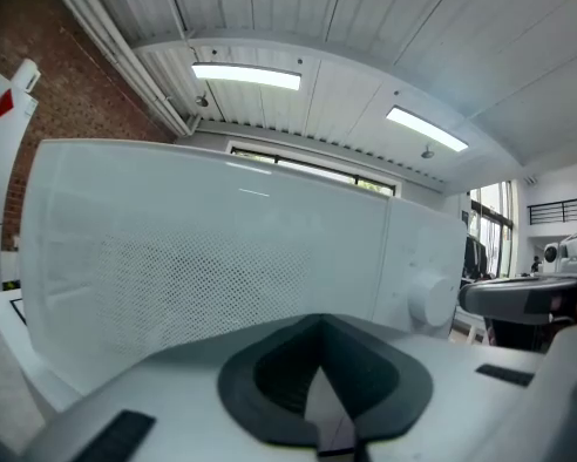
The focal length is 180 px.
Could you check which is nearer to the camera, the spot at [294, 106] or the round knob near [427, 298]?

round knob near [427, 298]

Say the depth of the spot at [345, 188]. Use meters. Digits only.

0.12

Give me the range from the camera to the spot at [413, 131]. Use meters. Digits only.

2.00

Distance from camera: which is greater, the spot at [350, 208] or the spot at [418, 154]?

spot at [418, 154]

How distant is the spot at [294, 106] from the round knob near [427, 298] in meters? Digits only.

2.82

Quick one: depth of the spot at [171, 136] in meters? Digits only.

2.82

What's the spatial distance between the spot at [345, 188] and the spot at [276, 134] in meters? Digits only.

3.31

